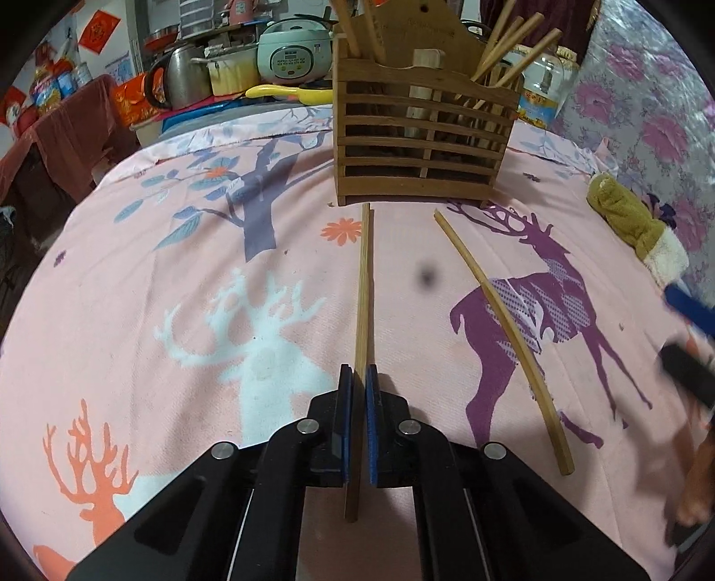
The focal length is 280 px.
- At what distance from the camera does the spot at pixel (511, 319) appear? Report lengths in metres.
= 0.149
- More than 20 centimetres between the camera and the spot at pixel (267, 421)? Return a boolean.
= False
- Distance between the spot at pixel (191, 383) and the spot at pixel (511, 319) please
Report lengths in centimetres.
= 18.3
